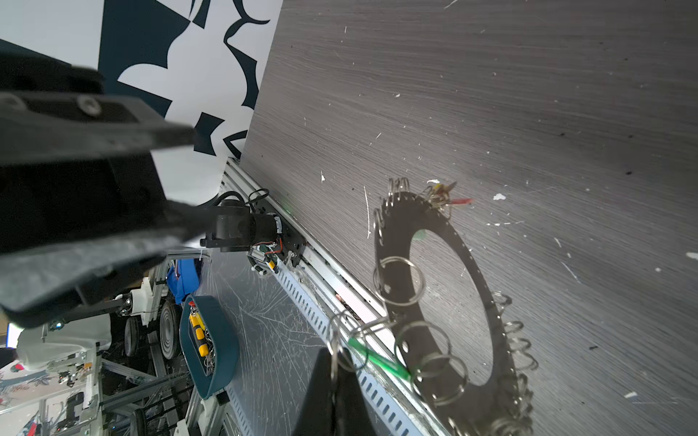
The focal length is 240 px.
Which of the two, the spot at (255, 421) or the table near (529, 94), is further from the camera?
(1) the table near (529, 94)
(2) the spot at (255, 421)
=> 2
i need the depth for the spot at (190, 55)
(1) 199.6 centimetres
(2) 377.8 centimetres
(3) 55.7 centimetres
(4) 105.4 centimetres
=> 3
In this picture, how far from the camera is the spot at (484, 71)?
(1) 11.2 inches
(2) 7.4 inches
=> 1
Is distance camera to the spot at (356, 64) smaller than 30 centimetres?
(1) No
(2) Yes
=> 1
